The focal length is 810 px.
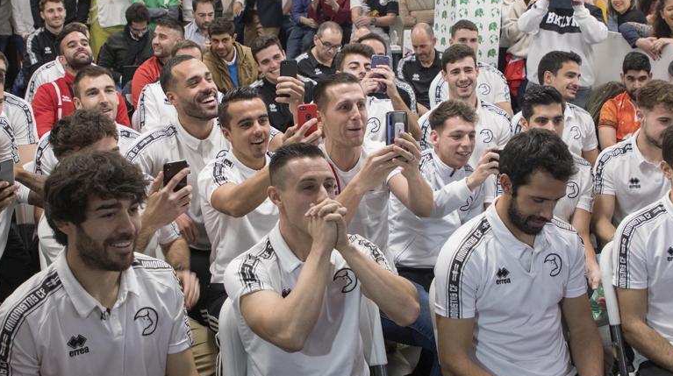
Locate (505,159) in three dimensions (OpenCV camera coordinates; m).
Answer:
(0.53, -0.09, 2.61)

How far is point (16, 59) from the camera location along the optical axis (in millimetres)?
8747

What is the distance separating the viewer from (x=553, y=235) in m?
2.64

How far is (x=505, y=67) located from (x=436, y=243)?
4.03 metres

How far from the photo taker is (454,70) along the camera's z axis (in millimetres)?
4703

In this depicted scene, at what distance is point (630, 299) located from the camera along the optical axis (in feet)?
9.53

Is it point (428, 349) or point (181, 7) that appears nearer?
point (428, 349)

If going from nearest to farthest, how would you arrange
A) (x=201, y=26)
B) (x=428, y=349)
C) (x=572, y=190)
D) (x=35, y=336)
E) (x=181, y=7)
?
(x=35, y=336) → (x=428, y=349) → (x=572, y=190) → (x=201, y=26) → (x=181, y=7)

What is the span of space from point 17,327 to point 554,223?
5.55 feet

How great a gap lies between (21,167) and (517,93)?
4.26m

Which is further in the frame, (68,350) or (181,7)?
(181,7)

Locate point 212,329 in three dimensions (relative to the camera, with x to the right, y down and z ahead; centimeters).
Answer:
(-46, 52, 296)

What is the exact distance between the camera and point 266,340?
2.30 m

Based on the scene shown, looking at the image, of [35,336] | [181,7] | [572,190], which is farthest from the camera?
[181,7]

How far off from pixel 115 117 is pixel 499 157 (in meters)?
2.36

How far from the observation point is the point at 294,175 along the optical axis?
2.43 meters

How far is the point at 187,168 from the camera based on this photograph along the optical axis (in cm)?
268

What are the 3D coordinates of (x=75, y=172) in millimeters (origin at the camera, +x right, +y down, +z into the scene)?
(-675, -41, 2052)

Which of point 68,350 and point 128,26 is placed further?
point 128,26

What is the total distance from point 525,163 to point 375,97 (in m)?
2.29

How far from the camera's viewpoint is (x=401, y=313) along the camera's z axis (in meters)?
2.40

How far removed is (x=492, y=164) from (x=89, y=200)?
60.7 inches

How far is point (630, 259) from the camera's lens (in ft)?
9.57
